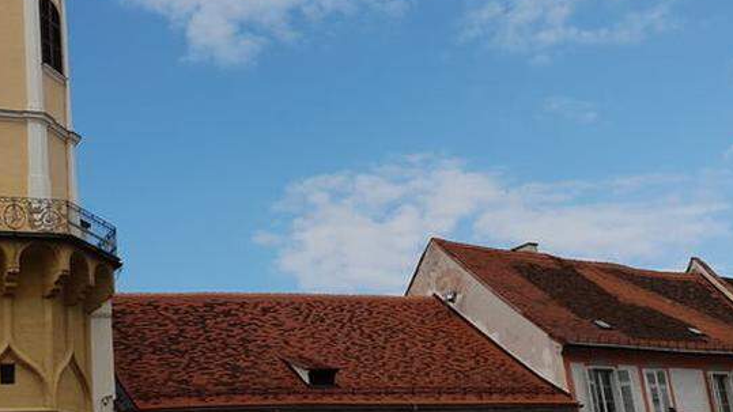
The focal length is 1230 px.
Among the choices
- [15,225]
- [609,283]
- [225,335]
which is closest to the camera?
[15,225]

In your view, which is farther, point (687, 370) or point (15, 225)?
point (687, 370)

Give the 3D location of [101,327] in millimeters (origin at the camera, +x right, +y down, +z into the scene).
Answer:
(-7539, 3441, 34632)

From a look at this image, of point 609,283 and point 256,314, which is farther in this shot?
point 609,283

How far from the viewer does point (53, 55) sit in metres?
35.8

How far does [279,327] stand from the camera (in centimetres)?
4034

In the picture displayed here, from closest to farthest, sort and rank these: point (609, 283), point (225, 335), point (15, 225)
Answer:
point (15, 225)
point (225, 335)
point (609, 283)

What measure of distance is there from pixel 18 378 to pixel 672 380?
2272cm

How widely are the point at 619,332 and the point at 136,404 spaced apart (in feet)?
57.7

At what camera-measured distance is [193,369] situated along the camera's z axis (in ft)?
118

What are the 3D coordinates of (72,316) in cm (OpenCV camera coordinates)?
(-804, 301, 3330)

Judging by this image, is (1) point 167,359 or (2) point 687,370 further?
(2) point 687,370

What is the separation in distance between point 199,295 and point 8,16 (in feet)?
37.9

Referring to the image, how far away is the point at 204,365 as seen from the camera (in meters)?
36.5

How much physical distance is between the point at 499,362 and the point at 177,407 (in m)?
12.4

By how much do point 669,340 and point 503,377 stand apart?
687cm

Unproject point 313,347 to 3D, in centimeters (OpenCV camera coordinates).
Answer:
(-171, 453, 3931)

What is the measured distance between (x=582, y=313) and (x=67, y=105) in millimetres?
19492

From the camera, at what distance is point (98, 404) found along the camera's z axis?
3345 cm

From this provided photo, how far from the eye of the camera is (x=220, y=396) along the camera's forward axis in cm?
3484

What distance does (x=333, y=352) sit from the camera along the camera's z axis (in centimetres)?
3931

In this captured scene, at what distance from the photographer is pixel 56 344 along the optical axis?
32.1 m

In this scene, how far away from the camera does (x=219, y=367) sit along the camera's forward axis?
120ft
